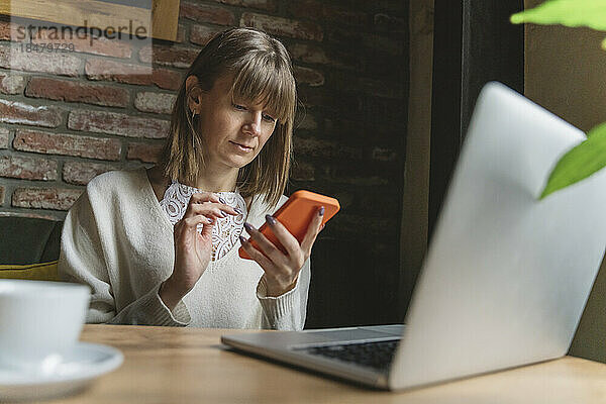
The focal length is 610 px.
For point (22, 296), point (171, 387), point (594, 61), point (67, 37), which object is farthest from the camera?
point (67, 37)

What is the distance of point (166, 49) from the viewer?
206cm

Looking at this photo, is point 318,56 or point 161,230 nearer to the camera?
point 161,230

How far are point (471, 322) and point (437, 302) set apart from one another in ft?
0.19

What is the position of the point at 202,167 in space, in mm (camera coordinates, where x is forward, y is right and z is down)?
(1473, -241, -83)

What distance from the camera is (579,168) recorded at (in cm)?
40

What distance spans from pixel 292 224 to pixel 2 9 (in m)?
1.38

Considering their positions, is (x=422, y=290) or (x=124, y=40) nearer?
(x=422, y=290)

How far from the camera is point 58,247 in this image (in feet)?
5.32

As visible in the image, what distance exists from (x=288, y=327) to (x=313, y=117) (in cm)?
107

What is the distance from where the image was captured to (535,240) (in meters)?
0.52

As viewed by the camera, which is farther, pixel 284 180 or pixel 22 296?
pixel 284 180

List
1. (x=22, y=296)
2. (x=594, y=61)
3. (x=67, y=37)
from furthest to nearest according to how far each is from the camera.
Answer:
1. (x=67, y=37)
2. (x=594, y=61)
3. (x=22, y=296)

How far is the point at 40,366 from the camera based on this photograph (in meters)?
0.44

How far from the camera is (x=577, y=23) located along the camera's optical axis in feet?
1.17

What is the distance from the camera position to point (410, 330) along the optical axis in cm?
43

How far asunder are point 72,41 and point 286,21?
73 cm

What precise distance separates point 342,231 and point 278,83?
0.92 metres

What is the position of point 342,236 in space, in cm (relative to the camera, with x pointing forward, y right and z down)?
(219, 14, 12)

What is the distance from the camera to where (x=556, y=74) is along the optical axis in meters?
1.40

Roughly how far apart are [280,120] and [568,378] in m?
0.96

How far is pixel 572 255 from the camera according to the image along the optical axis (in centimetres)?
59

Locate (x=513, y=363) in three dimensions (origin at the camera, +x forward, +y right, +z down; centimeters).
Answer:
(60, 21, 16)
